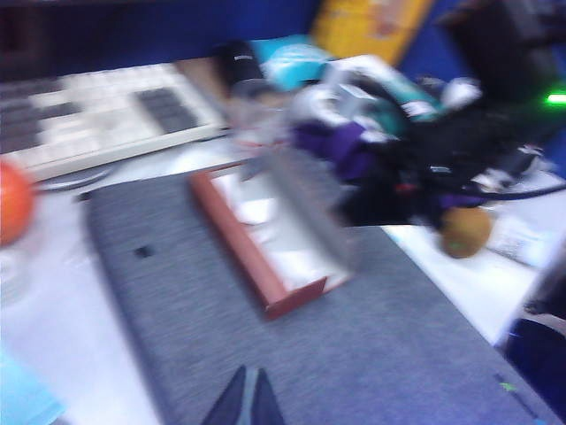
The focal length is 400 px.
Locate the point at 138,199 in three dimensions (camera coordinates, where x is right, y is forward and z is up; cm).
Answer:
(-14.8, 39.2, 1.4)

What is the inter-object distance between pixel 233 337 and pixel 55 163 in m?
0.258

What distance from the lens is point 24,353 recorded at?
293 millimetres

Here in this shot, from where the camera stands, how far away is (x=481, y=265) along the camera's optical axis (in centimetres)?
48.8

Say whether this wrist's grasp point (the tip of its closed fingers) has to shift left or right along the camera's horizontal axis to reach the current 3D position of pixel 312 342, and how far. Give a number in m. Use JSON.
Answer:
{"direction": "right", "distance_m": 0.027}

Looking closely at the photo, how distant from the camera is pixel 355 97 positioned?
0.563m

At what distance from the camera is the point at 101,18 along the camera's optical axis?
512 mm

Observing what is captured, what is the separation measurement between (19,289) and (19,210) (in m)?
0.065

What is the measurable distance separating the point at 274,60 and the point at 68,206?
1.271ft

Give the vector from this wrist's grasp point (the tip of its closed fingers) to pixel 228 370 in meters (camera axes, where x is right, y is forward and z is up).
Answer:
(-0.036, 0.201, -0.078)

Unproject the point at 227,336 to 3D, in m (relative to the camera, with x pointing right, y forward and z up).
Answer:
(-0.049, 0.315, -0.096)

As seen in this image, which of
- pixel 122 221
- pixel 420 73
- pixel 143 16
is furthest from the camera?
pixel 420 73

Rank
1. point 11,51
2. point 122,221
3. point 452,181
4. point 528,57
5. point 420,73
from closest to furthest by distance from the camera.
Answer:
point 528,57 → point 452,181 → point 122,221 → point 11,51 → point 420,73

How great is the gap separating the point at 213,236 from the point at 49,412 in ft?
0.598

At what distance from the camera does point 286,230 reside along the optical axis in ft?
1.314

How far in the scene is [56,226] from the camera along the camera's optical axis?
0.387m

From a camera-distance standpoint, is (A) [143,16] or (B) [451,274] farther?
(A) [143,16]

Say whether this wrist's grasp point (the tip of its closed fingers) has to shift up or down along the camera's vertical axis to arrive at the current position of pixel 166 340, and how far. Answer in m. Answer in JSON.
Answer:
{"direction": "down", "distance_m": 0.056}

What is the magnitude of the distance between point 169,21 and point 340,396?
548 mm

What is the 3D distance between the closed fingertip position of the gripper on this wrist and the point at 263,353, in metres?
0.229

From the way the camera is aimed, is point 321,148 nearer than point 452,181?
No

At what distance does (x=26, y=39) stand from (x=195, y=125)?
20.2cm

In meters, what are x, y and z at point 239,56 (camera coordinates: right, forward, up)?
(-0.076, 0.594, 0.232)

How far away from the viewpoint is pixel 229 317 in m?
0.327

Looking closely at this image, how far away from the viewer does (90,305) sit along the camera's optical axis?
1.098 feet

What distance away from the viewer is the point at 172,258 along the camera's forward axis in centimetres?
35.2

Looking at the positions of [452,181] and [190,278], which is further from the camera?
[190,278]
